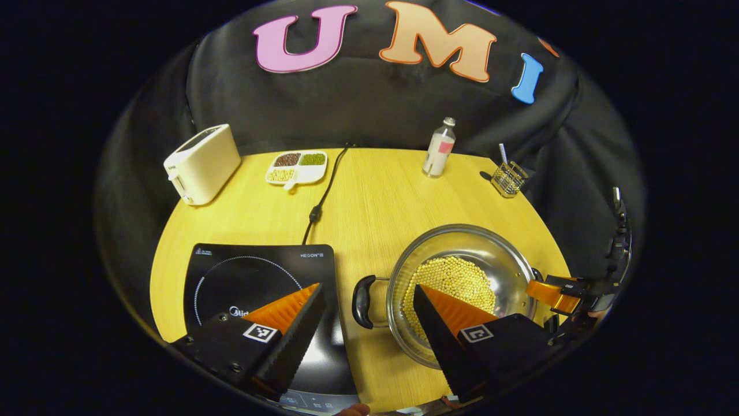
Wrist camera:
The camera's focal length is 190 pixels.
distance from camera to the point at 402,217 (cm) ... 38.6
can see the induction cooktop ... 1
